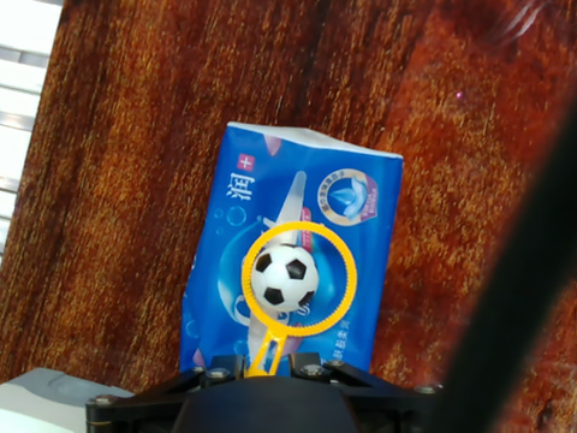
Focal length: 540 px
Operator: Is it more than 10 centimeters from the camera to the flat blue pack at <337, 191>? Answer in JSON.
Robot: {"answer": true}
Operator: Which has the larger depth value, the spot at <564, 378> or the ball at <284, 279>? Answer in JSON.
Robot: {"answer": "spot at <564, 378>"}
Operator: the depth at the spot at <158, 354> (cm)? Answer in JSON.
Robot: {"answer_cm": 32.8}
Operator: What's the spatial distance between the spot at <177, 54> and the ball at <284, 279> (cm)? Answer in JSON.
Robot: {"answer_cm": 15.8}
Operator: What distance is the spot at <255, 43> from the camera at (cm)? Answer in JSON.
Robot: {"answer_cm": 32.9}
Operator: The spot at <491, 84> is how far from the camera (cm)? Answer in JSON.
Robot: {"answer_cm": 32.4}
